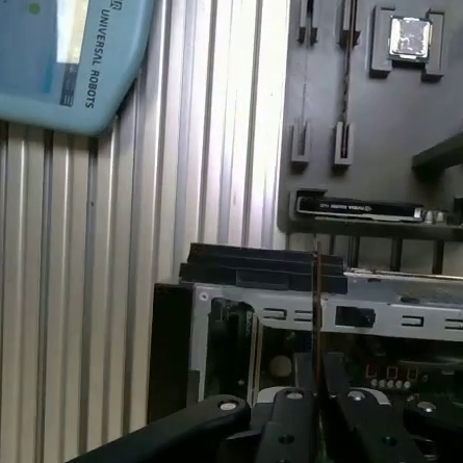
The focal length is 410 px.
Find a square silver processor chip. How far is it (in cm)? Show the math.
Pixel: (409, 31)
Endpoints: (390, 38), (430, 41)
Size in pixels = sqrt((430 - 390)^2 + (41 - 38)^2) = 40 px
Physical size: about 3.4 cm
Depth = focal length * physical size / size in pixels = 410 * 3.4 / 40 = 34.9 cm
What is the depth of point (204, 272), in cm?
21.6
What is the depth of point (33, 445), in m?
0.379
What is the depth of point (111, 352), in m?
0.375
